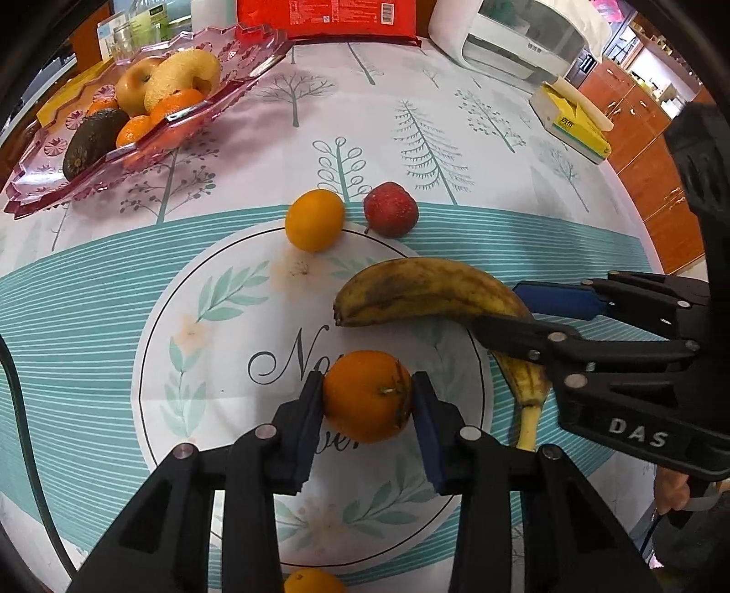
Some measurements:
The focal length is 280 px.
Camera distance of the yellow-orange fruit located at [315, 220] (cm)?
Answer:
13.5
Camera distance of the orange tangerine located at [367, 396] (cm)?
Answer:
9.9
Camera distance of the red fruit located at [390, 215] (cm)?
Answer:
14.6
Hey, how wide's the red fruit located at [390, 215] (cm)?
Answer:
3.2
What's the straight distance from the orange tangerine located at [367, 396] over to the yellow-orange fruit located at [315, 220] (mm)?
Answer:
88
